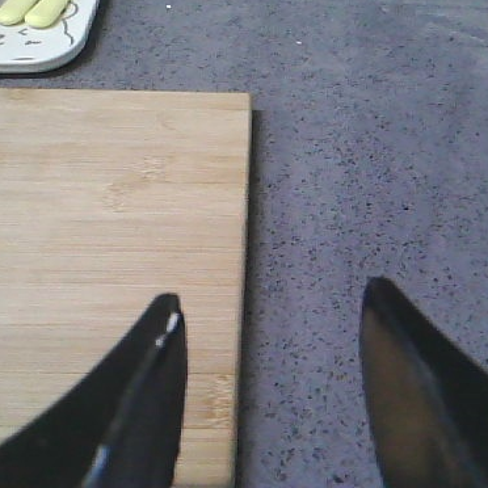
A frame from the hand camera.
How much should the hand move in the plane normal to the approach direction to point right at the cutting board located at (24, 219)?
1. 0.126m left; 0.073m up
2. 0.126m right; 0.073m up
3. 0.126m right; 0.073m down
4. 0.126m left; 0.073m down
4
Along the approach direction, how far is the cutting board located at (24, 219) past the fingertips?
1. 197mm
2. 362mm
1
